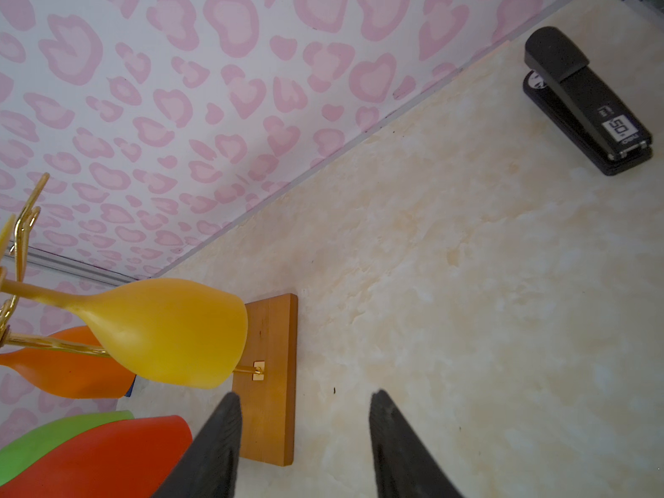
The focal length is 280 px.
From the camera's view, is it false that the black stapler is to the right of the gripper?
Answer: no
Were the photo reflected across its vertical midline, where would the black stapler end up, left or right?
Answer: left
